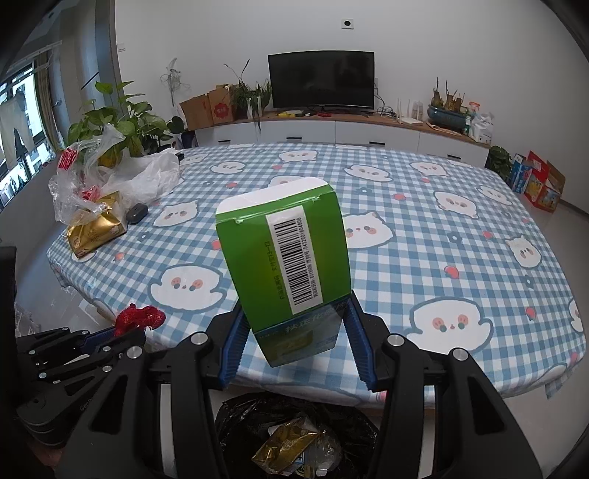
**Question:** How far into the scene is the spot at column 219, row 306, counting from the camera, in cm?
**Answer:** 25.1 cm

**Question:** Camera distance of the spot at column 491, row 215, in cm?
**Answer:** 34.6 cm

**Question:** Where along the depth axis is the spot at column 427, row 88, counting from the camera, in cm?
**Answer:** 114.9 cm

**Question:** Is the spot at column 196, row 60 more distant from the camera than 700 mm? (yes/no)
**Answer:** yes

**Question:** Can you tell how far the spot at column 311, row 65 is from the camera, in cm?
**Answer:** 120.0 cm

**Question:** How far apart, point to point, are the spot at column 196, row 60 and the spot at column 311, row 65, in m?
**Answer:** 1.050 m

